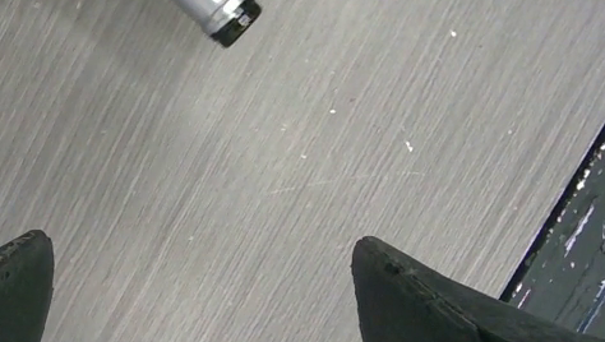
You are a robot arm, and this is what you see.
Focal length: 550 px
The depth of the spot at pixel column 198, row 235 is 13.9 in.
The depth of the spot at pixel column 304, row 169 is 14.4 in.
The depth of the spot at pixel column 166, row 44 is 13.1 in.
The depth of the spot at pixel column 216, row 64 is 13.5 in.
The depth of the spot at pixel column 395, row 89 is 14.8 in.
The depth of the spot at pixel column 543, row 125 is 16.0 in.
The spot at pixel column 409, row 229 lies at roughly 15.4 in from the camera.
